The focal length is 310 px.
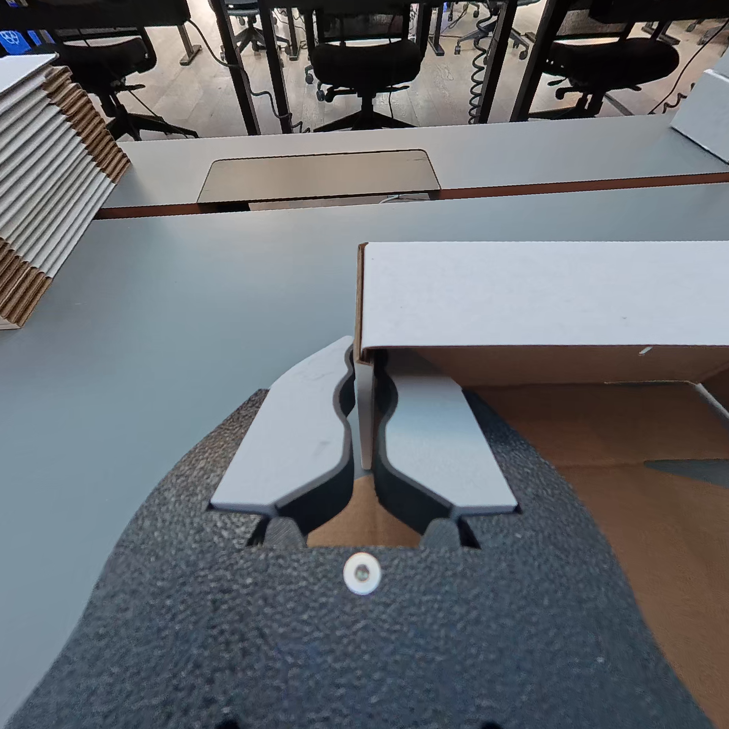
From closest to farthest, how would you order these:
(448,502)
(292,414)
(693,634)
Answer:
(448,502), (292,414), (693,634)

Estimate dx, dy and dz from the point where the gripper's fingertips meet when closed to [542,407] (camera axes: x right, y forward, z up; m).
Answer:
(0.108, 0.042, -0.037)

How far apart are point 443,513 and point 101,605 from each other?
0.06 m

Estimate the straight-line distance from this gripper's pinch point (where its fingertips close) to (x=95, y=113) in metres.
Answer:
0.42

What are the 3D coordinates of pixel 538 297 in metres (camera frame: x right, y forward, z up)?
(0.053, 0.093, 0.020)

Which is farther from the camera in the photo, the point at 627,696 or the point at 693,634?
the point at 693,634

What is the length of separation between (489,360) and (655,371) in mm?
105

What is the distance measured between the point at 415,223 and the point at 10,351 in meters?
0.33

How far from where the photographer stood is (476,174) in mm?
340

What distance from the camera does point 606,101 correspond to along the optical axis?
2.23 metres

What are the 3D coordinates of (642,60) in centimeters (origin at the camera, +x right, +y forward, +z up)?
(128.8, 141.9, 140.8)

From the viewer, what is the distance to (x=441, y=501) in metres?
0.06

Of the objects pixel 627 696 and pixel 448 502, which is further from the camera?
pixel 448 502

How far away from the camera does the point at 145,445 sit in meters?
0.18

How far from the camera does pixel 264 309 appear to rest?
0.766ft

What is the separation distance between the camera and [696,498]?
0.511 feet

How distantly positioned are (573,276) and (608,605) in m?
0.09

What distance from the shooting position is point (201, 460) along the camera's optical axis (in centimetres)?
7.2

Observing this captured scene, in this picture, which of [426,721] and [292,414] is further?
[292,414]

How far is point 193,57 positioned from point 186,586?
4538mm

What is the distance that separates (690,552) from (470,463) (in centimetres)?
16.0

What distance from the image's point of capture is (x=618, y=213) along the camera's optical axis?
295 millimetres

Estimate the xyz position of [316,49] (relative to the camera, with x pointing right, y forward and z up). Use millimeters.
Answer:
(-231, 1457, 1502)

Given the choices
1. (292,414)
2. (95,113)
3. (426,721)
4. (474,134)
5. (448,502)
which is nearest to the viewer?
(426,721)

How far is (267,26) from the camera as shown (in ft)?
4.22

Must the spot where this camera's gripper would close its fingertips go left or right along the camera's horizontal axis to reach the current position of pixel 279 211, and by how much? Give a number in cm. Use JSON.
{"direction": "left", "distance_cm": 8.5}

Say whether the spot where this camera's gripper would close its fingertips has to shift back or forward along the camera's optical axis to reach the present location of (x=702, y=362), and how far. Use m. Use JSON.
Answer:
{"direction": "forward", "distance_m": 0.018}
